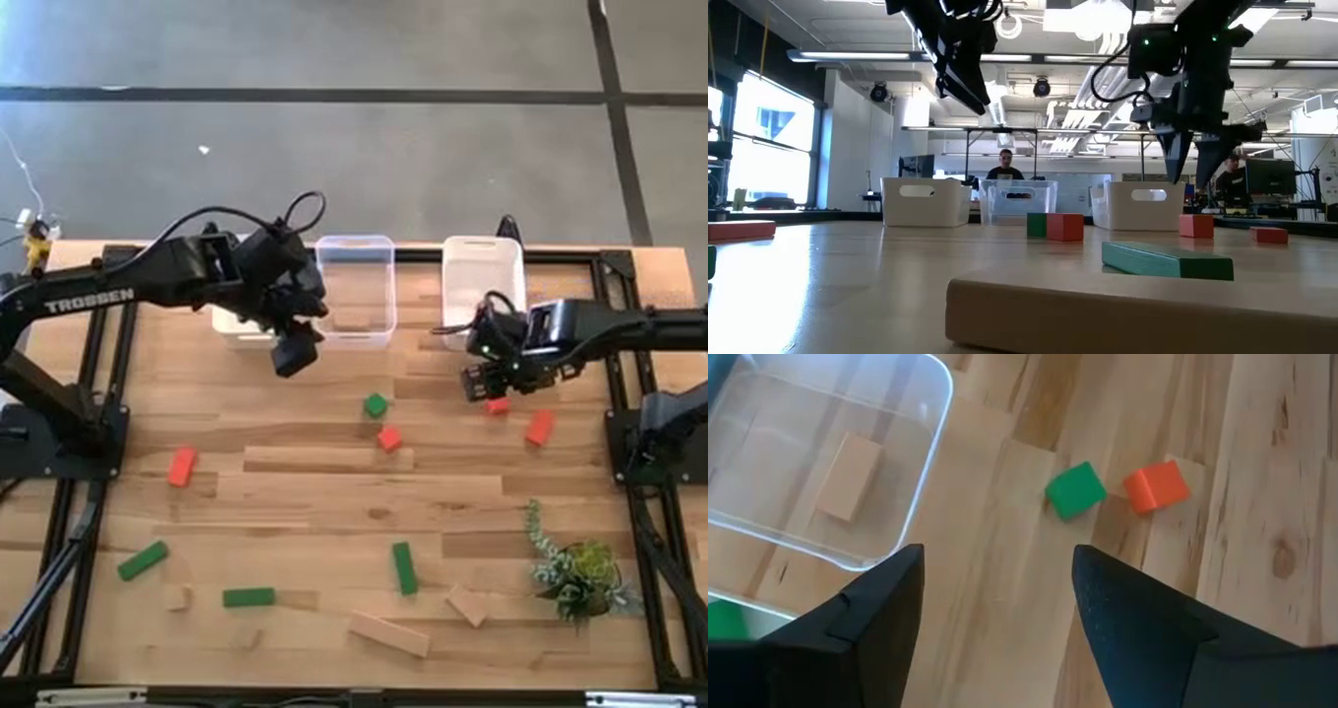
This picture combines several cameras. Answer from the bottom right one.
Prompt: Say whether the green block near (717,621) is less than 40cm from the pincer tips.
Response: yes

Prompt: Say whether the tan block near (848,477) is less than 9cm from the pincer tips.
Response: no

